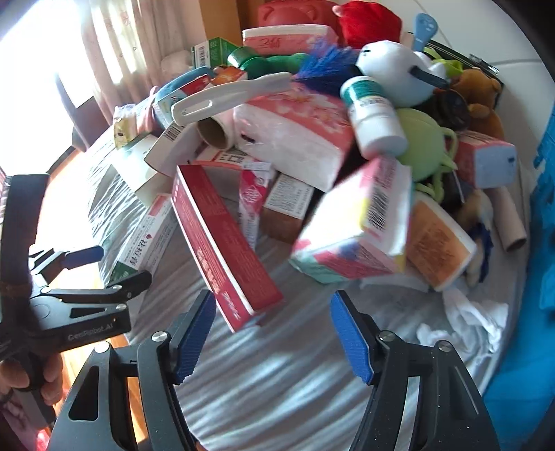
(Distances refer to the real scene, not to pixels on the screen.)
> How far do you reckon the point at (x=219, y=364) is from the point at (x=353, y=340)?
Around 10.8 centimetres.
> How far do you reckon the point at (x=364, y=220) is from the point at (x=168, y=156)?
Around 17.2 centimetres.
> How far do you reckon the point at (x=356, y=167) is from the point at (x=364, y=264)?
Around 6.8 centimetres.
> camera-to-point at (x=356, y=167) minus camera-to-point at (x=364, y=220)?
The point at (x=356, y=167) sits 3.8 centimetres further back.
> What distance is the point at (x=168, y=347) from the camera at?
About 6.7 centimetres from the camera.
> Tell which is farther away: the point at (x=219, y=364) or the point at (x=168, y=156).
The point at (x=168, y=156) is further away.
